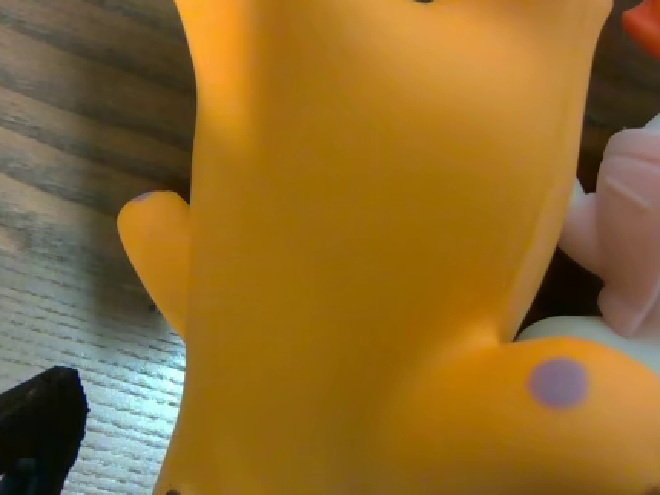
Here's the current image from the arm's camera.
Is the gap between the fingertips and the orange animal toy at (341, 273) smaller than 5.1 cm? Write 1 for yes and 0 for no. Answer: 1
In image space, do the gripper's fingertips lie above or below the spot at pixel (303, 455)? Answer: above
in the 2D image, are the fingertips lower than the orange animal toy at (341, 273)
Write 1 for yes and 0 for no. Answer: 1
